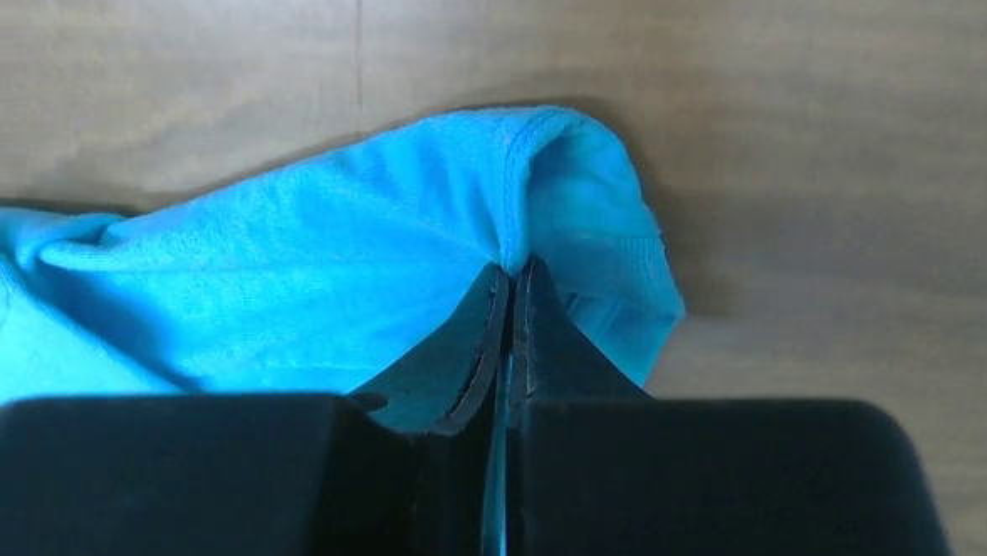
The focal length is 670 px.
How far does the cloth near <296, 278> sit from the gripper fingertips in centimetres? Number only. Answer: 5.3
